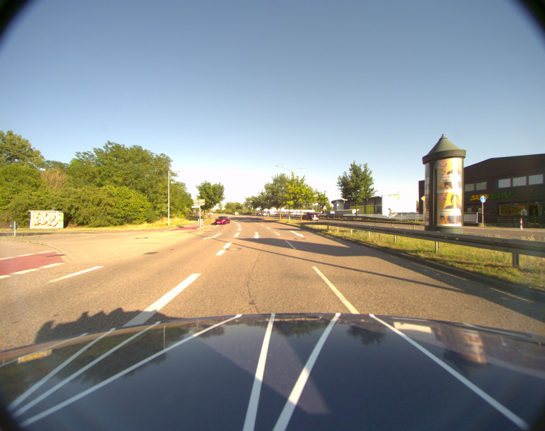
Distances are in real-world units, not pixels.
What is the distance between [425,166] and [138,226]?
30.9m

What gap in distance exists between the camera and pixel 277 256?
26.3 feet

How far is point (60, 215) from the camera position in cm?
2238

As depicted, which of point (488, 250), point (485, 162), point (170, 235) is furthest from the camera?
point (485, 162)

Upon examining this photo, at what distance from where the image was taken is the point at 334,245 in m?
10.2

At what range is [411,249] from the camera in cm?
755

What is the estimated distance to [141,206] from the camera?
2896 cm

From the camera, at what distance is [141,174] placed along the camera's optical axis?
3259cm

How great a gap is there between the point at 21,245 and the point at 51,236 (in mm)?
5681

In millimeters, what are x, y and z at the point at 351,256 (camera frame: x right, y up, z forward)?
(3020, -1523, 7470)

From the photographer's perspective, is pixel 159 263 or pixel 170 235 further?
pixel 170 235

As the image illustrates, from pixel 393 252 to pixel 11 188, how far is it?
4207cm

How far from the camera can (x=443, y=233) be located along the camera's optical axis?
963 centimetres

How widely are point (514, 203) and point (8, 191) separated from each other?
61.7m

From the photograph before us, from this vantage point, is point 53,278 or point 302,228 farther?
point 302,228

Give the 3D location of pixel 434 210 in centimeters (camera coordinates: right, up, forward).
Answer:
(836, 35, 995)

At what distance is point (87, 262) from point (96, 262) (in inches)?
11.7

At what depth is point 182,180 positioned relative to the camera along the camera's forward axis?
44.3 metres

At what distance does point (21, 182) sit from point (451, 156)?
46.2m

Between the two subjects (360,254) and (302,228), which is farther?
(302,228)

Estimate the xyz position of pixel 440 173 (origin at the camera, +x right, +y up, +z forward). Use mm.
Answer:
(8507, 2241, 9748)

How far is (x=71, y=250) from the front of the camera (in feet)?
31.4

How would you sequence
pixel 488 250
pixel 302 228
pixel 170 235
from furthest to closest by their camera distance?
pixel 302 228
pixel 170 235
pixel 488 250
